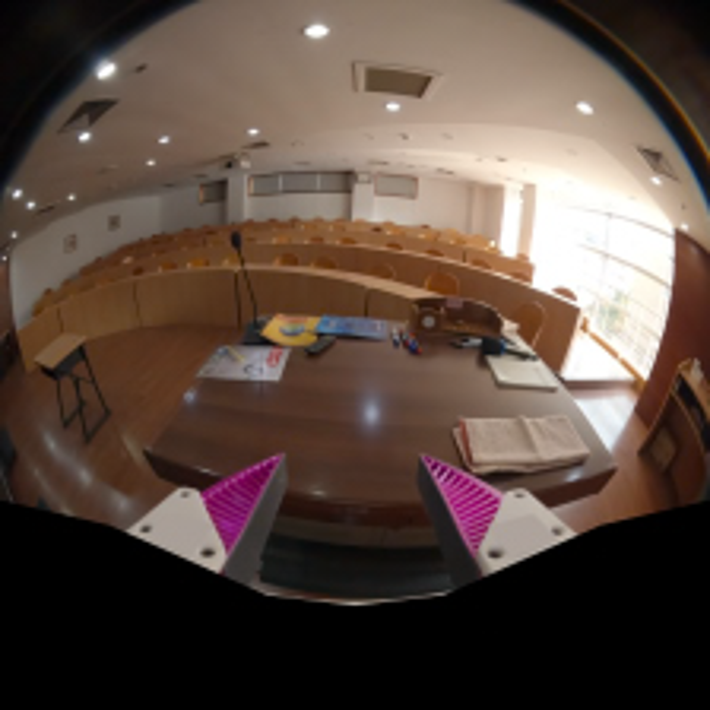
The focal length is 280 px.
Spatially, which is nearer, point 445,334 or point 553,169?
point 445,334

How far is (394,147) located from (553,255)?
3716 millimetres

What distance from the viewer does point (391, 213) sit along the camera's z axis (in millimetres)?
6580

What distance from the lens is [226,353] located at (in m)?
0.89

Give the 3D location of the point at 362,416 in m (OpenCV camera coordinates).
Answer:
(0.018, 0.153, 0.668)

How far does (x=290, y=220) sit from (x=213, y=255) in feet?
11.20

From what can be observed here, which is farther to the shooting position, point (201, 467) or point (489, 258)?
point (489, 258)

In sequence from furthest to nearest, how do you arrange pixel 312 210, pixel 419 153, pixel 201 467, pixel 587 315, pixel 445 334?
1. pixel 312 210
2. pixel 587 315
3. pixel 419 153
4. pixel 445 334
5. pixel 201 467

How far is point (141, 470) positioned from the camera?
126.6 centimetres

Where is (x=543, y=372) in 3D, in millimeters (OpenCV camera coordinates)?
(701, 69, 859)

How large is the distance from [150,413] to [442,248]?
4.37m

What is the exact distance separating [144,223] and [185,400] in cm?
831.8

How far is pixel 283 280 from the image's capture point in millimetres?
2813

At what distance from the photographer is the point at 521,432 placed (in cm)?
58.3

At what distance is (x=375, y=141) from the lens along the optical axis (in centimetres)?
292.2

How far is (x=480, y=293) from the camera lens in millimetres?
2901

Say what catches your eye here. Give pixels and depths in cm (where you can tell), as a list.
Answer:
- stool [74, 375]
- white sheet [521, 369]: 87.5 cm
- dark wooden table [356, 407]: 69.7 cm
- folded grey-beige towel [524, 442]: 55.4 cm

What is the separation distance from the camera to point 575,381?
243.9cm
